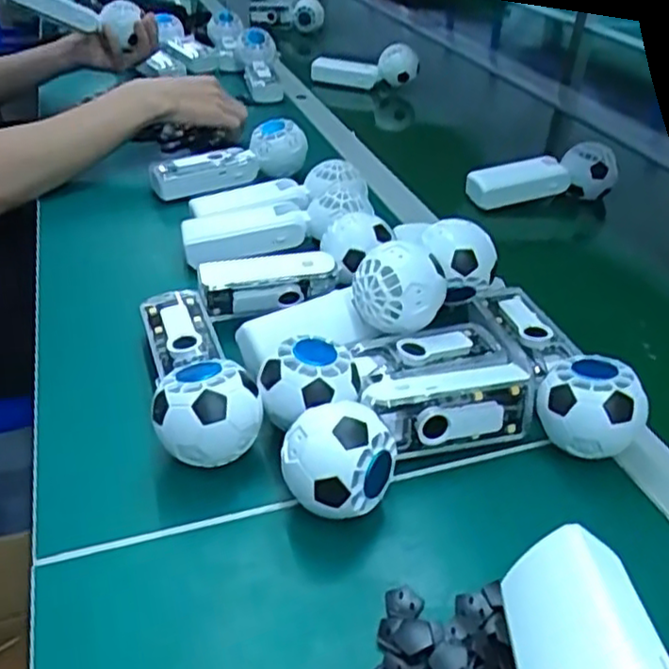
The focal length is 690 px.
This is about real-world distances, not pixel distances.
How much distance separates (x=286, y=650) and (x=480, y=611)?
9.8cm

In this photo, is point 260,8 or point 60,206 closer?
point 60,206

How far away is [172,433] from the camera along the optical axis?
0.388 m

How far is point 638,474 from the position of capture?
0.424 metres

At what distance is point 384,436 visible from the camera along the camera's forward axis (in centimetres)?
37.7

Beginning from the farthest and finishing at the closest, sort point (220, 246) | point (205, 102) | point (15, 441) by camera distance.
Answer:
point (15, 441)
point (205, 102)
point (220, 246)

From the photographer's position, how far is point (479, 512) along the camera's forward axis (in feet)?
1.332

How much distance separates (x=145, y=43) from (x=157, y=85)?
21.5cm

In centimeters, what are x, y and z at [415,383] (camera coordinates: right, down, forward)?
(4.9, 3.0, 42.2)

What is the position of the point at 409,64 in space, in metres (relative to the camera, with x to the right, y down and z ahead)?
(0.118, -0.427, 1.087)

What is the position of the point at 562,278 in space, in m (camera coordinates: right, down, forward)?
(0.288, -0.071, 0.866)

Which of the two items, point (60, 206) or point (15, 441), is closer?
point (60, 206)

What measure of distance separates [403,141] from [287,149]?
45.0 cm

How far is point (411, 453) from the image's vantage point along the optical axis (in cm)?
42.7

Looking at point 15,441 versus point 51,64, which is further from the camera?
point 15,441

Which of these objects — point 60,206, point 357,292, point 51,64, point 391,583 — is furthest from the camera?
point 51,64

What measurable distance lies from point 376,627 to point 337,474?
0.076 metres

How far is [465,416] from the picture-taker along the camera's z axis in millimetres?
420

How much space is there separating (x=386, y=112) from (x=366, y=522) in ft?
2.873

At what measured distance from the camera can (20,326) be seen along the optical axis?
2.760 feet

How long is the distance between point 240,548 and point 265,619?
0.148ft

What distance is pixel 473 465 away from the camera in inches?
17.15

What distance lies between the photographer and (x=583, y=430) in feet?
1.332
